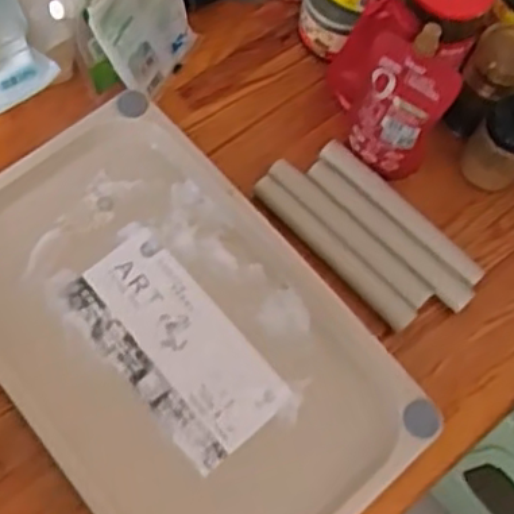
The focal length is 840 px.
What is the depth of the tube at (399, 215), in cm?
86.1
